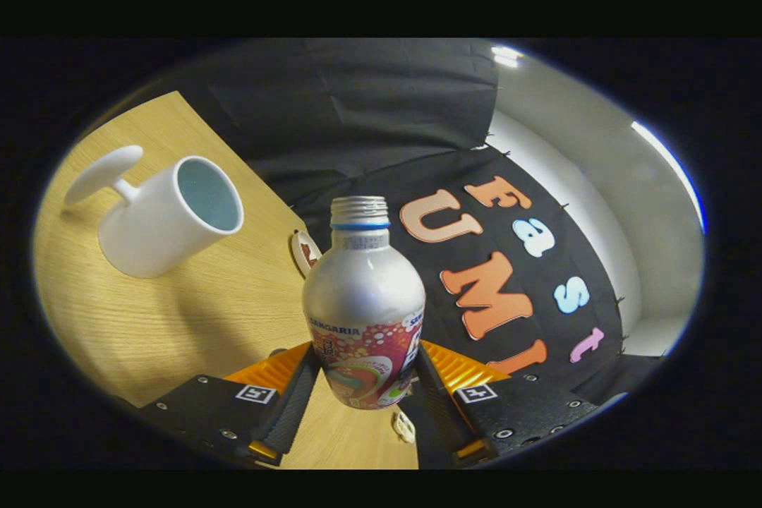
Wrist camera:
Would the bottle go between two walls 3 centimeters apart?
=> No.
